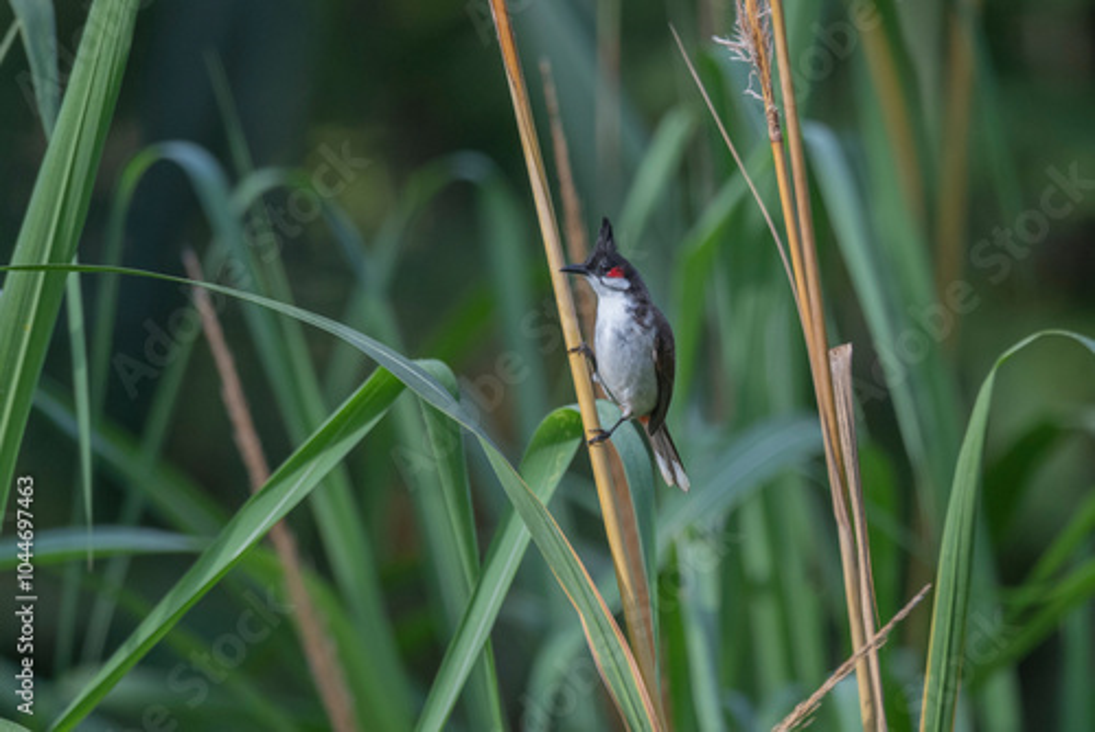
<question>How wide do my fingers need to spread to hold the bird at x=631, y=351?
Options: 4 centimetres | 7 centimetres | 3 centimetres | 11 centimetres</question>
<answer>7 centimetres</answer>
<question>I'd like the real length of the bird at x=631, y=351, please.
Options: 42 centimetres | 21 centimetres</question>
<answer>21 centimetres</answer>
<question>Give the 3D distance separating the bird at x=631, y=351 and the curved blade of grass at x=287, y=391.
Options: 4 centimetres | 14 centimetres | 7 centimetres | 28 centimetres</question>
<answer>28 centimetres</answer>
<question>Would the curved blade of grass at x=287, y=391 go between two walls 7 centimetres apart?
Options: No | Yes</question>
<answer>Yes</answer>
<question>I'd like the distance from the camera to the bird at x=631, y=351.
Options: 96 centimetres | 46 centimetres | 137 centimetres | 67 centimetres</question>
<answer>137 centimetres</answer>
